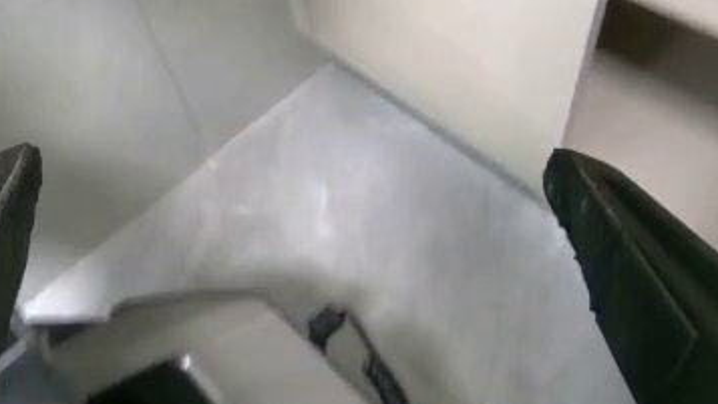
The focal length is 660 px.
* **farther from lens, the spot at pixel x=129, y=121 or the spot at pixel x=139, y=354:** The spot at pixel x=129, y=121
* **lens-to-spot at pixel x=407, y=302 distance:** 88.3 centimeters
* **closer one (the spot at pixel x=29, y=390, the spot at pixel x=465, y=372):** The spot at pixel x=29, y=390
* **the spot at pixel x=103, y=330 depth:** 63.4 centimeters
